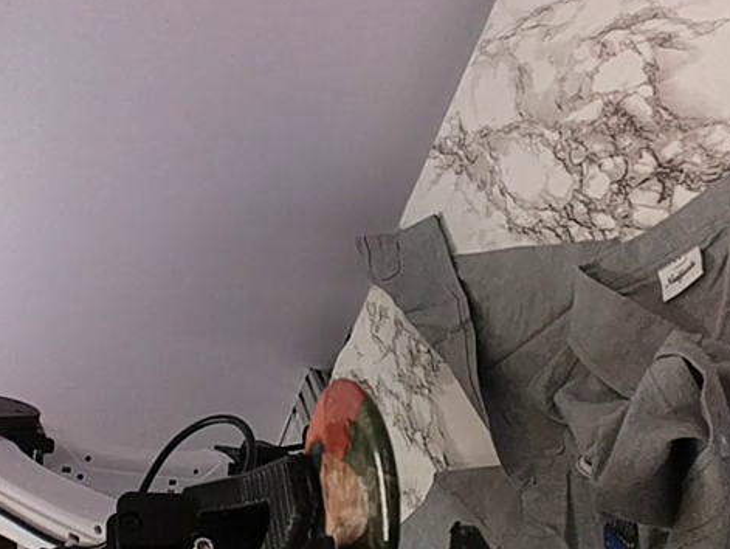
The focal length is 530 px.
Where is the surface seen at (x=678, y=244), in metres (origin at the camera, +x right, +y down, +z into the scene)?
(0.186, -0.019, 0.282)

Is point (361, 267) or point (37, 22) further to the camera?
point (361, 267)

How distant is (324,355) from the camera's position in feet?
2.531

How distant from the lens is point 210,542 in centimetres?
14.2

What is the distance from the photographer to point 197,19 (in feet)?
1.872

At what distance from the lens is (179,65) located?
0.583 metres

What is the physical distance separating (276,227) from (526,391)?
417mm

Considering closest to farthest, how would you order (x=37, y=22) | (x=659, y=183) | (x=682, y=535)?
(x=682, y=535) → (x=659, y=183) → (x=37, y=22)

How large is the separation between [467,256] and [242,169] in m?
0.313

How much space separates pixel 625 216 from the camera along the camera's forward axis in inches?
13.26

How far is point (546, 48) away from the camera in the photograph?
46.8 cm

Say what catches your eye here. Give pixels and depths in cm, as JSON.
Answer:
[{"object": "brooch", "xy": [357, 484], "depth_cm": 8.7}]

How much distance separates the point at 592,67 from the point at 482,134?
0.153m

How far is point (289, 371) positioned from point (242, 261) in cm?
18.1

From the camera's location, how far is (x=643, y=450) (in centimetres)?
16.8

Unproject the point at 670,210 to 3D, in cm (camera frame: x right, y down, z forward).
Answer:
(19.4, -4.2, 30.2)

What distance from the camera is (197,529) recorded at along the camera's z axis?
144 millimetres

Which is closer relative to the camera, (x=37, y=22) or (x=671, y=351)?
(x=671, y=351)
